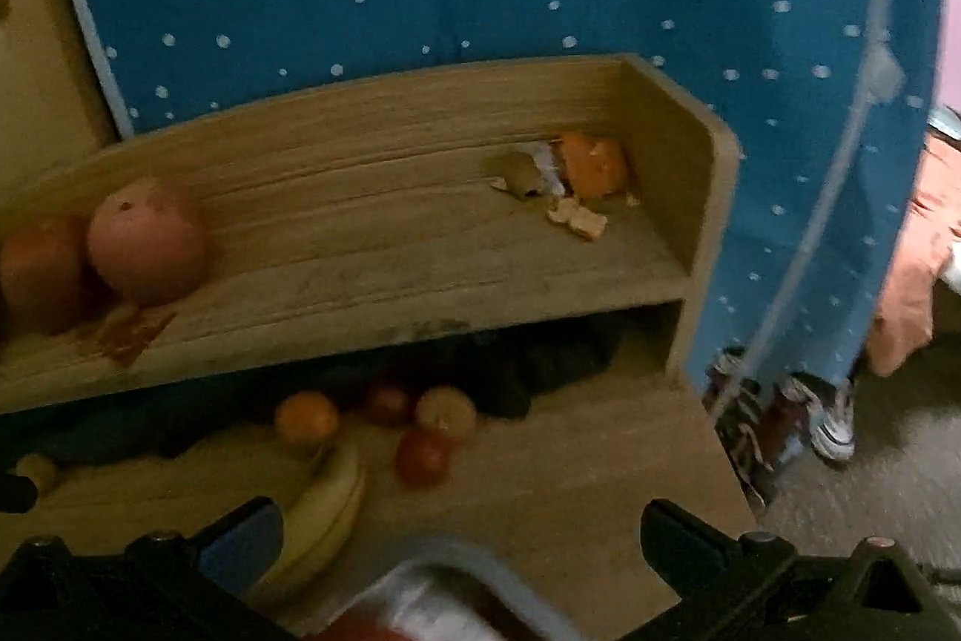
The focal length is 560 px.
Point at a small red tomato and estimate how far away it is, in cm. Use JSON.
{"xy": [424, 454], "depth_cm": 25.4}
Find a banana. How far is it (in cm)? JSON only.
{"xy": [308, 521], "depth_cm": 22.2}
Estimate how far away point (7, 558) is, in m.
0.24
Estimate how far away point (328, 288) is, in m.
0.26
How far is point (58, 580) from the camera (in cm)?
6.2
